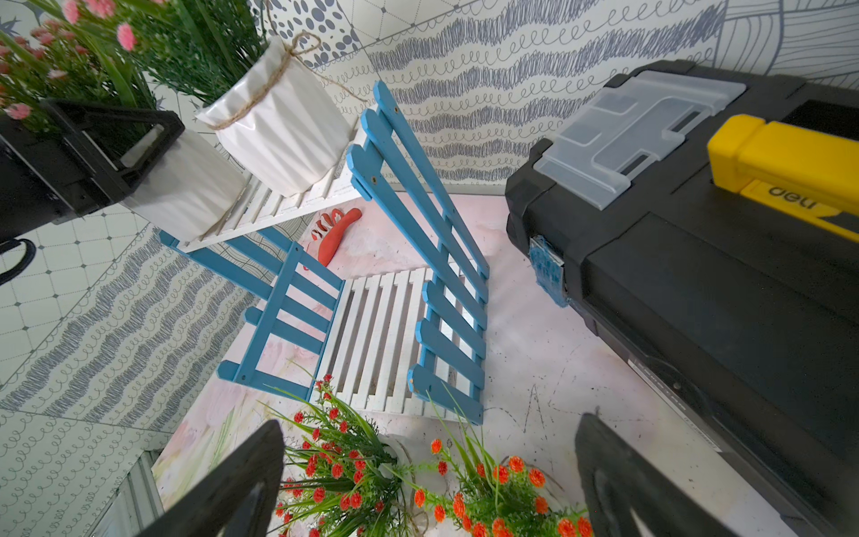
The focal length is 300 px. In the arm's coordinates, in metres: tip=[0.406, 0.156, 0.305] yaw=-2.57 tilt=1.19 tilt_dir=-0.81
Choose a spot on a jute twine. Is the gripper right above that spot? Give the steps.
Jute twine: at (291, 54)
Going straight down, the gripper lands at: (524, 482)
Error right in the picture ~ -0.082 m
Error up in the picture ~ 0.232 m
Picture right, in the arm's axes = (cos(yaw), sin(yaw)) = (cos(-2.57), sin(-2.57)) = (-0.841, -0.541)
Picture up, in the arm's axes = (-sin(yaw), cos(yaw)) = (0.541, -0.841)
Move = error right * picture right + error up * picture up = -0.082 * (-0.841, -0.541) + 0.232 * (0.541, -0.841) = (0.194, -0.151) m
Target = tip + move = (0.406, 0.156) + (0.194, -0.151) = (0.600, 0.005) m
Length of the move = sqrt(0.194**2 + (-0.151)**2) = 0.246 m
Lined up (within 0.02 m)? 0.246 >= 0.02, so no
